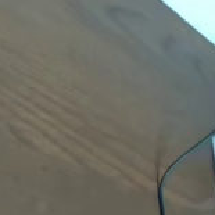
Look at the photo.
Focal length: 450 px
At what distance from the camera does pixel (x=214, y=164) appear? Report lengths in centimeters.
Around 75.1 cm
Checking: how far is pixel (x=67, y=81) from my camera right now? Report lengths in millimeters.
Around 517 mm
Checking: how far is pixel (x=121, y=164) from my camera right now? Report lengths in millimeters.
Around 550 mm
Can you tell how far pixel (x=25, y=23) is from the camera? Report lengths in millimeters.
Around 489 mm
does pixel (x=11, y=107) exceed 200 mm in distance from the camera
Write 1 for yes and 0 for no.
1
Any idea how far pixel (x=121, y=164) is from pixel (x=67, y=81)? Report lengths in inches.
Around 4.7 in
